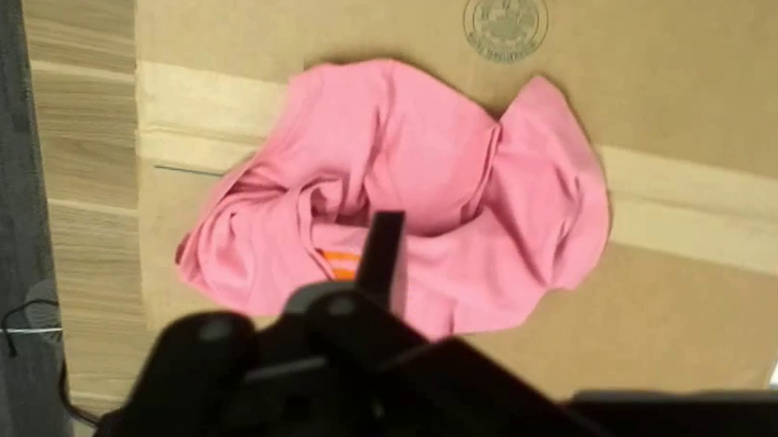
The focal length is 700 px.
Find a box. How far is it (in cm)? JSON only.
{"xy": [712, 32], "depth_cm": 41.9}
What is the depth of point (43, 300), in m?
1.847
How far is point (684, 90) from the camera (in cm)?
43.3
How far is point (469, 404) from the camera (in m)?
0.085
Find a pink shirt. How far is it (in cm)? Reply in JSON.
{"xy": [438, 175], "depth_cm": 44.8}
